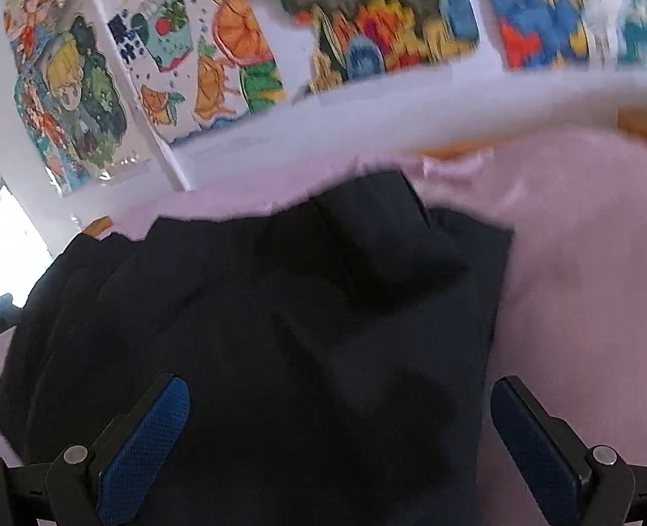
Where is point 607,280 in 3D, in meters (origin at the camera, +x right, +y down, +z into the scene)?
(0.149, 0.008, 0.147)

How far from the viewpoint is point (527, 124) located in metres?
0.366

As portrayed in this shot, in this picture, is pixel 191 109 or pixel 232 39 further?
pixel 191 109

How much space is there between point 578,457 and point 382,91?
0.441m

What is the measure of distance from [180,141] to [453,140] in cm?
44.7

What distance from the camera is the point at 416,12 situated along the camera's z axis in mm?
332

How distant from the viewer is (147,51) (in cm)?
47.1

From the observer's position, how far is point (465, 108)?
388 millimetres

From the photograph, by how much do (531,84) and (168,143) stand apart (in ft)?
1.893

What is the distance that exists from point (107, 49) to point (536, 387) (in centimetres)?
75.3

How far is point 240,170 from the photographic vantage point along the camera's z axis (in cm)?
57.7

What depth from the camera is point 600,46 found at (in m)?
0.263

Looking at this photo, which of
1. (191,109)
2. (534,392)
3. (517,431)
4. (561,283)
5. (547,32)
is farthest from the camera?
(191,109)

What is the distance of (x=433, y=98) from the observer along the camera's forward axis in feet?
1.301

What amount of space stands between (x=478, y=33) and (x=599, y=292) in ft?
1.075

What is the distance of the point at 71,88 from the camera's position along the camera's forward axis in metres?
0.574

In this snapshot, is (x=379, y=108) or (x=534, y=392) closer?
(x=534, y=392)

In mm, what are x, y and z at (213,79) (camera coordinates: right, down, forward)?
(-165, -270, 470)

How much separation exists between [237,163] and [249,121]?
0.275 ft

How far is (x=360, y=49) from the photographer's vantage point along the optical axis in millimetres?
388

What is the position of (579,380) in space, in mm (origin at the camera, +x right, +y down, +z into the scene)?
(117, 54, 130)

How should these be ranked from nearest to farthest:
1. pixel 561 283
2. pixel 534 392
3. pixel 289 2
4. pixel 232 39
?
pixel 534 392
pixel 561 283
pixel 289 2
pixel 232 39
